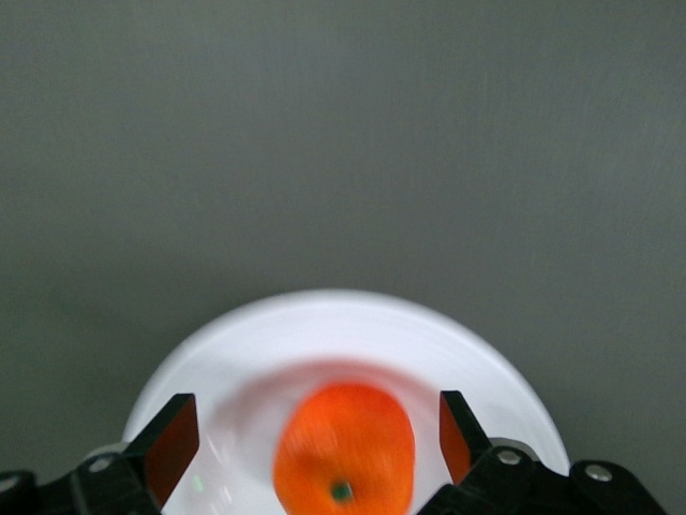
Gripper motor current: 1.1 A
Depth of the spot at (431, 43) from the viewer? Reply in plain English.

20.1 centimetres or so.

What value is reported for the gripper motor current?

1.1 A

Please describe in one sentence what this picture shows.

A round, orange fruit-like object with a green spot rests on a white dish against a plain grey surface, with the two black jaws of a gripper on either side of it.

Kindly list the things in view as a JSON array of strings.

["orange fruit-like object", "white dish", "black gripper jaws", "grey surface"]

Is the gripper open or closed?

Open

